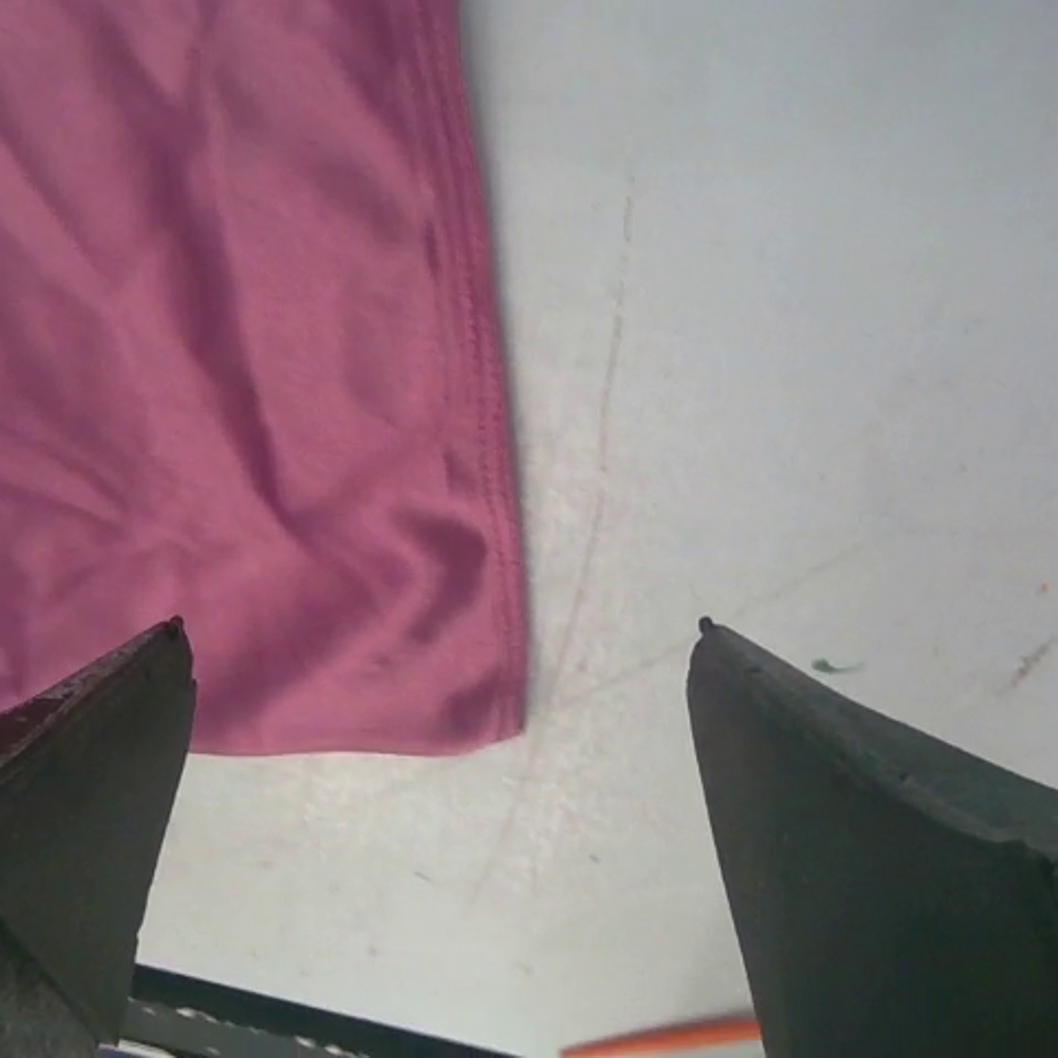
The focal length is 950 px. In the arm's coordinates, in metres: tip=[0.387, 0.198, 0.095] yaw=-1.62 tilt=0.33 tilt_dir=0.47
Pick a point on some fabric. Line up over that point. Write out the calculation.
Fabric: at (3, 336)
Going straight down, the gripper lands at: (499, 409)
Error right in the image: about -0.117 m
Error up in the image: about 0.010 m
Image right, in the arm's axes = (cos(yaw), sin(yaw)) = (cos(-1.62), sin(-1.62)) = (-0.049, -0.999)
Image up, in the arm's axes = (-sin(yaw), cos(yaw)) = (0.999, -0.049)
Move = error right * image right + error up * image up = -0.117 * (-0.049, -0.999) + 0.010 * (0.999, -0.049) = (0.016, 0.116) m
New position = tip + move = (0.387, 0.198) + (0.016, 0.116) = (0.403, 0.314) m
Length of the move = sqrt(0.016^2 + 0.116^2) = 0.117 m
Lined up to begin with (within 0.02 m)? 0.117 >= 0.02, so no
